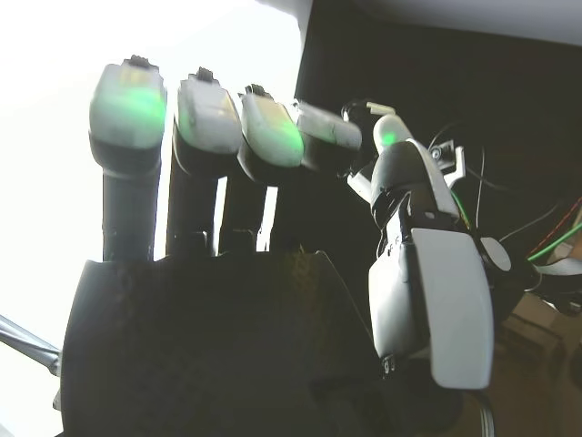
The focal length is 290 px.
Prompt: Give the depth of the spot at pixel (7, 252) relative to the camera.
A) 145.8 cm
B) 30.7 cm
C) 14.1 cm
D) 67.0 cm
Response: B

Prompt: Am I right that the spot at pixel (498, 66) is closer to the camera than the spot at pixel (51, 127), or not?
A) No
B) Yes
Response: A

Prompt: Could you check if the spot at pixel (296, 54) is closer to the camera than 78 cm?
A) Yes
B) No
Response: A

Prompt: Depth of the spot at pixel (5, 228) from the viewer?
A) 15.6 cm
B) 30.1 cm
C) 112.1 cm
D) 58.1 cm
Response: B

Prompt: Checking: how far is the spot at pixel (23, 261) from my camera right now?
A) 45.5 cm
B) 64.8 cm
C) 22.5 cm
D) 32.0 cm
Response: D

Prompt: I want to know how far the spot at pixel (23, 261) is from the spot at pixel (296, 54).
A) 144.3 cm
B) 54.4 cm
C) 88.6 cm
Response: B

